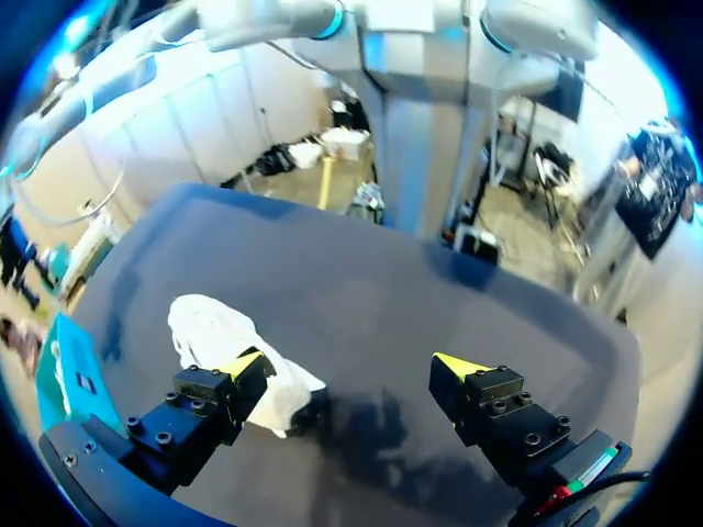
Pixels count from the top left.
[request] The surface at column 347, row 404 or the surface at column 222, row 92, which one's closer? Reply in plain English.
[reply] The surface at column 347, row 404 is the nearer one.
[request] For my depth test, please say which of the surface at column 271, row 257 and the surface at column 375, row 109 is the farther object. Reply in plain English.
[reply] The surface at column 375, row 109 is further.
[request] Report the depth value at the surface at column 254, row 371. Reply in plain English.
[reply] The surface at column 254, row 371 sits about 10.0 centimetres away.
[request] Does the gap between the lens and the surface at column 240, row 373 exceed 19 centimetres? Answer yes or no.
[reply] no
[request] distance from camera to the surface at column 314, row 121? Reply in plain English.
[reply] The surface at column 314, row 121 sits about 247.9 centimetres away.
